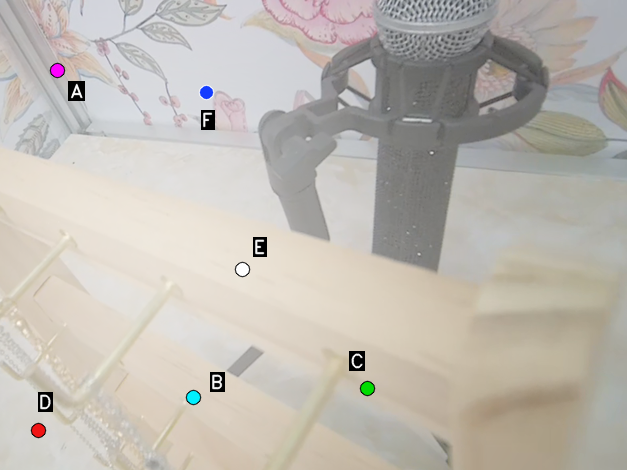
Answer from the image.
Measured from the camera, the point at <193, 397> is 197 mm away.
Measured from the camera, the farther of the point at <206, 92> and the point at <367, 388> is the point at <206, 92>.
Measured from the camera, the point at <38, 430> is 405 mm away.
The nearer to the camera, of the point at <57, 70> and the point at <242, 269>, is the point at <242, 269>.
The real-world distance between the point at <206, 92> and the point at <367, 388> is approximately 549 mm.
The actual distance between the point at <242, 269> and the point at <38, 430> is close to 402 mm.
